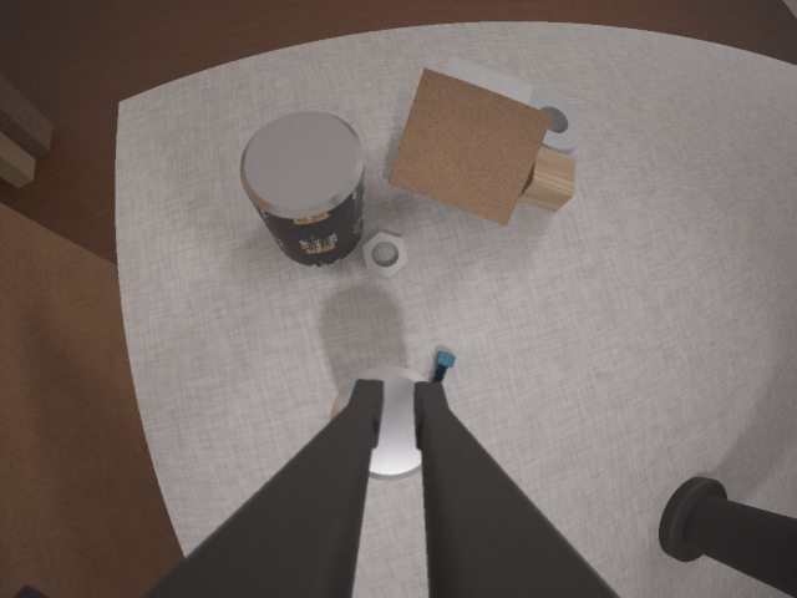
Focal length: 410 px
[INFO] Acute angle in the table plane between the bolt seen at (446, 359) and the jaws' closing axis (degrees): 72 deg
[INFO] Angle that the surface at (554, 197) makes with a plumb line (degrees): 1 deg
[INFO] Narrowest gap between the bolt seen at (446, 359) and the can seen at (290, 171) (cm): 10.2 cm
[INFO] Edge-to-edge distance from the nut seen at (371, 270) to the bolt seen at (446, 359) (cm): 6.6 cm
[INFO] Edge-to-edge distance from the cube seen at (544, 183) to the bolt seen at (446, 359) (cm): 15.0 cm
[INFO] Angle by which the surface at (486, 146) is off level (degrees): 43 deg
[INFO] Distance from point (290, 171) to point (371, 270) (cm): 11.0 cm
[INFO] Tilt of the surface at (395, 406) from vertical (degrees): 90 deg
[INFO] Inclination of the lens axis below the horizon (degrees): 78 deg
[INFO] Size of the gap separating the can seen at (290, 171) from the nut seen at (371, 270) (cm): 0.7 cm
